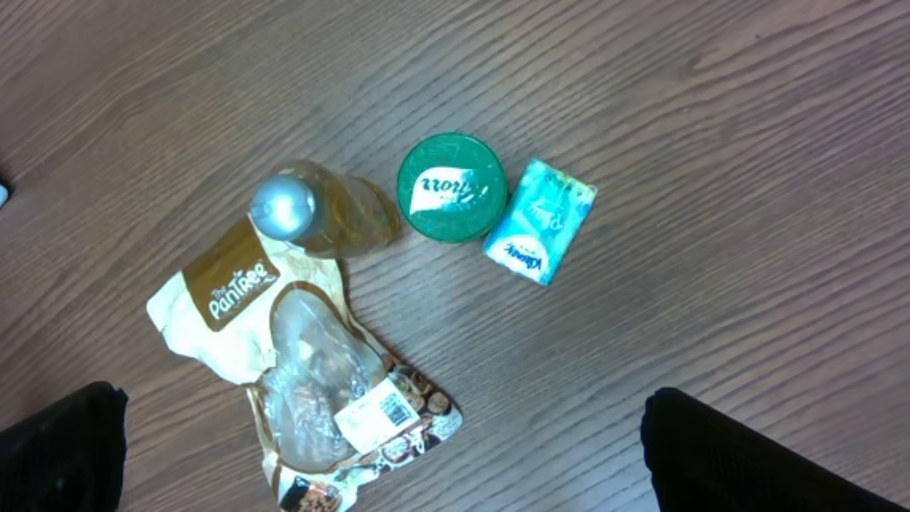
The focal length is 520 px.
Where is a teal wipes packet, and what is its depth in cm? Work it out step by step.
Position in the image: (531, 238)
Edge pixels: (513, 270), (565, 174)
Span in the image = √((565 − 513)² + (270 − 174)²) = 109 px
Real span ≈ 7.3 cm
Depth = focal length × real span / span in the image = 520 × 7.3 / 109 = 34.8 cm
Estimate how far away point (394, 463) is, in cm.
37.1
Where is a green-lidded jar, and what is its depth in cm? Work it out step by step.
Position in the image: (453, 185)
Edge pixels: (397, 187), (505, 187)
Span in the image = 505 − 397 = 108 px
Real span ≈ 6.3 cm
Depth = focal length × real span / span in the image = 520 × 6.3 / 108 = 30.3 cm
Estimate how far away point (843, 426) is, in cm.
34.0
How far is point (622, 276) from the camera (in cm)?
36.5
